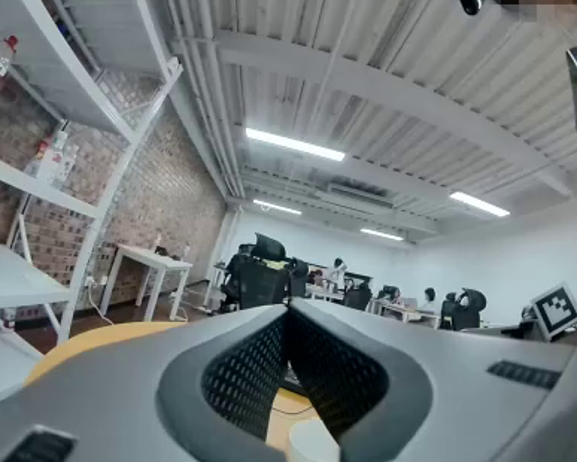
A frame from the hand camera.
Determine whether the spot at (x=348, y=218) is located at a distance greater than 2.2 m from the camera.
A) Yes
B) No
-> A)
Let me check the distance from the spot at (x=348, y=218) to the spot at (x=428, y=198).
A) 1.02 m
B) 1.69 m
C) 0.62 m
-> B)
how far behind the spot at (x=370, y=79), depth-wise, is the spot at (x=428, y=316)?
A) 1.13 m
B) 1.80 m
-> B)
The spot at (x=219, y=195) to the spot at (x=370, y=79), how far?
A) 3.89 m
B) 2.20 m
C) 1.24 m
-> A)
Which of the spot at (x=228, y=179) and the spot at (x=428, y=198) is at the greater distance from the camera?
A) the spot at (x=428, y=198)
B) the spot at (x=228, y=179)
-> B)
